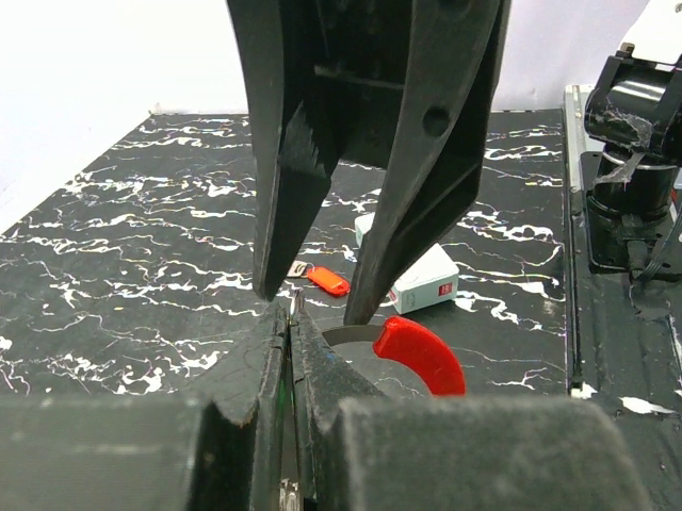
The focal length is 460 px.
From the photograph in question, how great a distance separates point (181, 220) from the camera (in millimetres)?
569

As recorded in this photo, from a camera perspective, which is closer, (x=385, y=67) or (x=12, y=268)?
(x=385, y=67)

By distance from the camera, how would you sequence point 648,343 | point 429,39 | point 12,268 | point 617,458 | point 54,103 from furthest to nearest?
point 54,103 > point 12,268 > point 648,343 > point 429,39 > point 617,458

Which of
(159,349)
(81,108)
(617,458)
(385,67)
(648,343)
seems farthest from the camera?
(81,108)

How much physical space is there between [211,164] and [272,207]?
545 mm

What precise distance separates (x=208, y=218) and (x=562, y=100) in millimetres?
541

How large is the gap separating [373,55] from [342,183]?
1.395ft

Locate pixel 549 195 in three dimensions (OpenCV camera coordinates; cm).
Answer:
(22.3, -6.5, 51.9)

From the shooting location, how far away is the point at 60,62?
683 millimetres

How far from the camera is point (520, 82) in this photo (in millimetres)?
709

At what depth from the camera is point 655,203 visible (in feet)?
1.472

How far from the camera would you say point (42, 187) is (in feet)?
2.191

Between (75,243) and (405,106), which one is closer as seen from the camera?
(405,106)

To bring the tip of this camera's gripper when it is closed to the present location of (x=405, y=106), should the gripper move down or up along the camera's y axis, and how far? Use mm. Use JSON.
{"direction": "up", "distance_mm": 64}

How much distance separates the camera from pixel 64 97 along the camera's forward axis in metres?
0.697

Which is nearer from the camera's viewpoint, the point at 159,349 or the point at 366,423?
the point at 366,423

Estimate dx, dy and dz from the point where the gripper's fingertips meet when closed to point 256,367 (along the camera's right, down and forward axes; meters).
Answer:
(0.000, 0.003, -0.057)

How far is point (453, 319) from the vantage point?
401 millimetres

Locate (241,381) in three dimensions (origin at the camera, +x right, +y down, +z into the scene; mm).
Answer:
(-18, 23, 82)

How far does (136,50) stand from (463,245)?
0.722 metres

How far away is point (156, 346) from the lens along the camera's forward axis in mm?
412

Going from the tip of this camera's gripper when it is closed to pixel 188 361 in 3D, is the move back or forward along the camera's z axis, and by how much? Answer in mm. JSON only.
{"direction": "forward", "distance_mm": 247}

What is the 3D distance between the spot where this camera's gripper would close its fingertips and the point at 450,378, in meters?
0.074

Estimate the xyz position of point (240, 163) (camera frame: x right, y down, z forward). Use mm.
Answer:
(-149, -135, 667)

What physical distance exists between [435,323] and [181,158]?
49.6 cm

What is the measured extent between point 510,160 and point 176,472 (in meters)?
0.606

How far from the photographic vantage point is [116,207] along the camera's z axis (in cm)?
61.5
